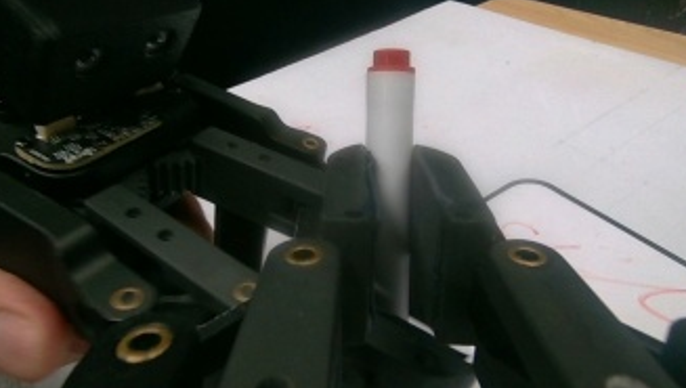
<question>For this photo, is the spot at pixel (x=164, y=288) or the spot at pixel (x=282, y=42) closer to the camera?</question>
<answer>spot at pixel (x=164, y=288)</answer>
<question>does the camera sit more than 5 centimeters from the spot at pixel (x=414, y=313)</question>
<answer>Yes</answer>
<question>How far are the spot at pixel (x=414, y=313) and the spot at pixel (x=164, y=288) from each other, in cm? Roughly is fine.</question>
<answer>6</answer>
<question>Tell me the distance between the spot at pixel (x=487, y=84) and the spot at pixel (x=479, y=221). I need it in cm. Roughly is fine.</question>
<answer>34</answer>
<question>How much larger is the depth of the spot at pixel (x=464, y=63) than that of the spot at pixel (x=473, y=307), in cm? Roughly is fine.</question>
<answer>34</answer>
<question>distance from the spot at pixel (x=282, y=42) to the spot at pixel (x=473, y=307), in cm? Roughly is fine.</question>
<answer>118</answer>
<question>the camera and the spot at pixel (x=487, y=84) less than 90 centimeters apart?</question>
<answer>Yes</answer>
